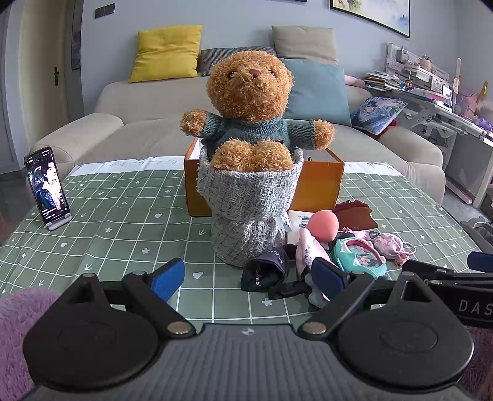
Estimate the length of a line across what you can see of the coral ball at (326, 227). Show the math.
True span ≈ 5.0 cm
Endpoints: (312, 214), (335, 236)
Span in the image = √((335 − 312)² + (236 − 214)²) = 32 px
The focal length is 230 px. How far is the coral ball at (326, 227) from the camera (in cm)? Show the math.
Distance from the camera = focal length × true span ÷ span in the image = 230 × 5.0 ÷ 32 = 35.9 cm
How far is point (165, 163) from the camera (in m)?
0.647
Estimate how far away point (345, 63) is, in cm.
134.0
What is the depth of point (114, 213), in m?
0.423
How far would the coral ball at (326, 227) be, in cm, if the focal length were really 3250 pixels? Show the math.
Distance from the camera = focal length × true span ÷ span in the image = 3250 × 5.0 ÷ 32 = 507.8 cm
